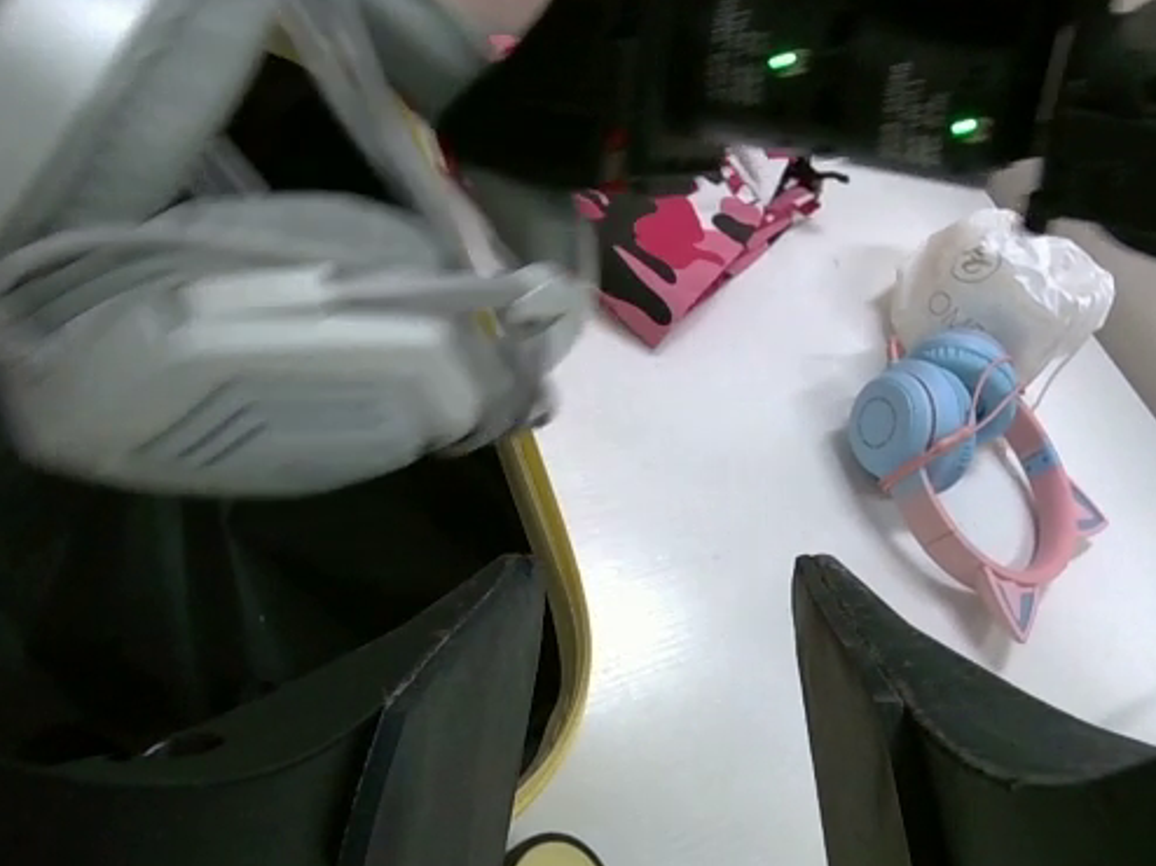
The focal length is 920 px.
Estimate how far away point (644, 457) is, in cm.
54.8
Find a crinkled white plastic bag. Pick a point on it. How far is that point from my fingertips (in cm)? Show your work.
Where the fingertips would meet: pixel (663, 569), depth ≈ 14.9 cm
Crinkled white plastic bag: pixel (986, 275), depth ≈ 64.6 cm
Ahead = object depth − fingertip depth = 64.6 − 14.9 = 49.7 cm
Right of the fingertips ≈ 20.9 cm
Down from the fingertips ≈ -15.4 cm
Total distance = √(ahead² + right² + down²) = √(49.7² + 20.9² + (-15.4)²) = 56.1 cm
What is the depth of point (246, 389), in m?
0.191
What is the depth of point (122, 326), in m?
0.180
